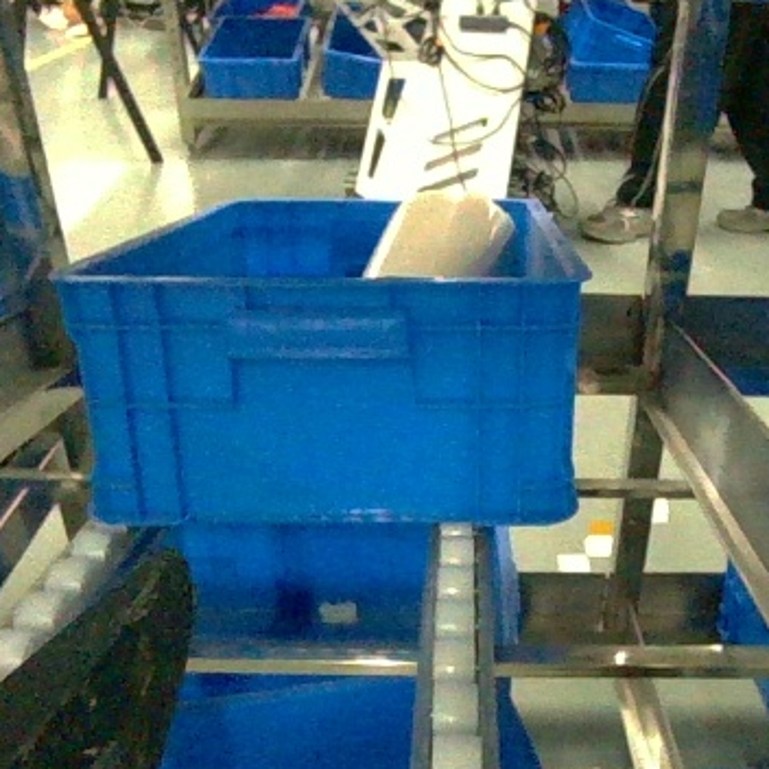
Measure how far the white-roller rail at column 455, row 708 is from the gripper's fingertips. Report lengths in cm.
36.0
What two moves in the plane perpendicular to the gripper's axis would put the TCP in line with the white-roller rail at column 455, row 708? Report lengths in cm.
left 2.2, down 28.7
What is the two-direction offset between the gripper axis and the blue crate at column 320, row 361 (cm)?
left 10.5, down 18.8
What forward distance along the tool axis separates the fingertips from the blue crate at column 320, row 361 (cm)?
38.8
